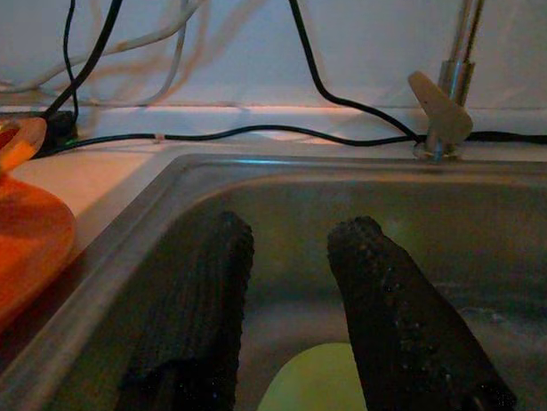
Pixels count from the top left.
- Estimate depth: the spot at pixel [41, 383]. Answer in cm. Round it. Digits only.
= 13
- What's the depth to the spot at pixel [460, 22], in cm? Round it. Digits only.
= 31
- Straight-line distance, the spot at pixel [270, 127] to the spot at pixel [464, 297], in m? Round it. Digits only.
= 0.27
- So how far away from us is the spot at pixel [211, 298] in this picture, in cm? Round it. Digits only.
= 7
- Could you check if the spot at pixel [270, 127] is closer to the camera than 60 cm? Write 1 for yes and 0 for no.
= 1
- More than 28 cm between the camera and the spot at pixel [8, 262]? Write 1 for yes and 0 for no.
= 0
